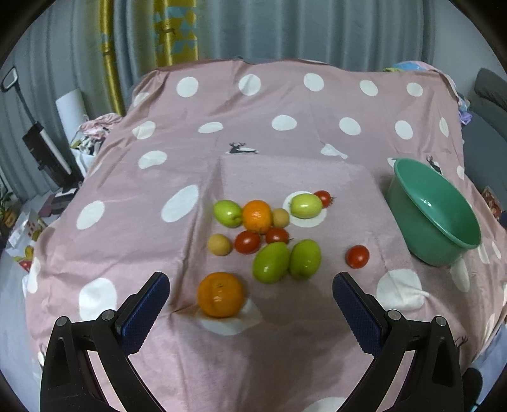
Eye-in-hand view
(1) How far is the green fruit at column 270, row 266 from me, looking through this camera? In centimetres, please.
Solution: 19.3
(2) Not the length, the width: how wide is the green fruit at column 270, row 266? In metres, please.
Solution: 0.037
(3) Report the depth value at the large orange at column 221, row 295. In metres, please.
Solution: 0.162
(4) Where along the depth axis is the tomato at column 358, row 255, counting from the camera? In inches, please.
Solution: 8.1
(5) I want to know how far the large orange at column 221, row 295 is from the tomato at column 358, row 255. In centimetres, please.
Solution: 16.2
